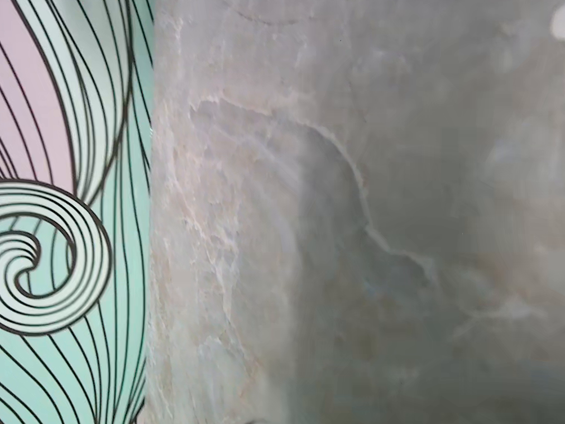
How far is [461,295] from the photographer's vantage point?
0.095 m

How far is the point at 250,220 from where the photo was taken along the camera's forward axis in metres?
0.169

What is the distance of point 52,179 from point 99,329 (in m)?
0.121

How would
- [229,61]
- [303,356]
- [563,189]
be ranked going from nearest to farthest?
[563,189], [303,356], [229,61]

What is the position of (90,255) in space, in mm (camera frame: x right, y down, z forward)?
(-157, 33, 287)

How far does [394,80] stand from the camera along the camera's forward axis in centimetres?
11.1

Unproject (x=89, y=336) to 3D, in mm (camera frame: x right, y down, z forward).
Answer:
(-162, 98, 292)

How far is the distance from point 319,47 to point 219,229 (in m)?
0.096

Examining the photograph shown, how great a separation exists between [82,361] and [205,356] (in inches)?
6.09

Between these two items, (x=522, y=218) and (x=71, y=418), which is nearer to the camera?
(x=522, y=218)

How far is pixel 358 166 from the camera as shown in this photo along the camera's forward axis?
12.1cm

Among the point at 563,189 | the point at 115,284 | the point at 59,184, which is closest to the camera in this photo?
the point at 563,189

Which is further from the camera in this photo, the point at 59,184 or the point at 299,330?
the point at 59,184

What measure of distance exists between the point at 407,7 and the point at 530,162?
0.166ft

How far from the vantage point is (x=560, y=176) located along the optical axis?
0.081m

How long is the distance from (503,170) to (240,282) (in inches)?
4.65

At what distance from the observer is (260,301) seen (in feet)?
0.534

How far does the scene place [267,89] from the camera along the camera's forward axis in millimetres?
159

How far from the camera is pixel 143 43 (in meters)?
0.292

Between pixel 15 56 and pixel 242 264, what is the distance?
0.743 feet

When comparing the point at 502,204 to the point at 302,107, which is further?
the point at 302,107

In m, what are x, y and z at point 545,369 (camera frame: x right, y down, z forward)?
(0.053, 0.030, 0.082)

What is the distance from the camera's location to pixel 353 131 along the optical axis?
0.122m
